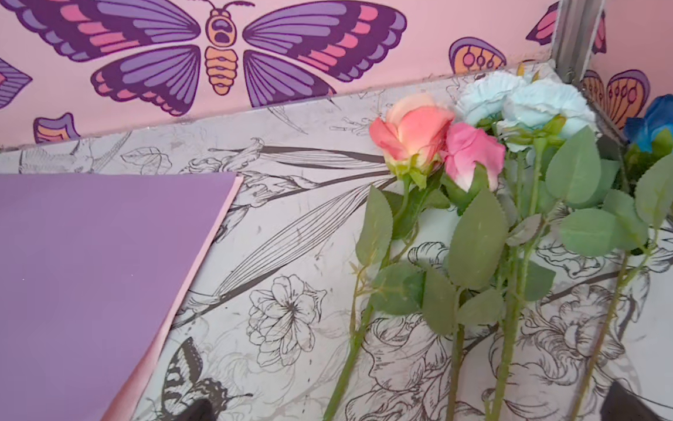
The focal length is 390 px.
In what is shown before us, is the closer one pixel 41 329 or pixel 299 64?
pixel 41 329

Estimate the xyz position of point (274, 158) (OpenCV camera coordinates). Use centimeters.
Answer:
(-5.6, -4.8, 40.1)

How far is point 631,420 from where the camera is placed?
0.077 m

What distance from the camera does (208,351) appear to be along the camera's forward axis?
287mm

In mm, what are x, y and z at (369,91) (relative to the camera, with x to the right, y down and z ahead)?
(42, -135, 471)

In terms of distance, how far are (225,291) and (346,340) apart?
101 millimetres

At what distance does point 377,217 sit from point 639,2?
32.2cm

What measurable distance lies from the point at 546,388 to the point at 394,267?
0.117 m

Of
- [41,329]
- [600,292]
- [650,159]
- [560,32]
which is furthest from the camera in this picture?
[560,32]

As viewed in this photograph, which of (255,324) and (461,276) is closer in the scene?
(461,276)

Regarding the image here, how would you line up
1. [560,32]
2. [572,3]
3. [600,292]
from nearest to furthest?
[600,292]
[572,3]
[560,32]

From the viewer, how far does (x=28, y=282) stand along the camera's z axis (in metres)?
0.360

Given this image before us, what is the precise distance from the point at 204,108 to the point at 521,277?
0.404 m

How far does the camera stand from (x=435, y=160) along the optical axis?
0.307 meters

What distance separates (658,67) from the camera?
0.317 metres

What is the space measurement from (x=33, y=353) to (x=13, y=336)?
0.026 meters

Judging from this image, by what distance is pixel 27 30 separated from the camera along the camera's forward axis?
44.1 centimetres

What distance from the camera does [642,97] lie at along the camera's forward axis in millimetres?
344

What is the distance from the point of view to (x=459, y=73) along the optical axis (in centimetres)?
46.8

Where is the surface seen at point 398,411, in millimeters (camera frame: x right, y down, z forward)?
(38, 110, 234)

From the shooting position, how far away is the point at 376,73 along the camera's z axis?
0.470m

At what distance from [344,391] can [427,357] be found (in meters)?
0.054

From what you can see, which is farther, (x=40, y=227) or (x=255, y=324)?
(x=40, y=227)
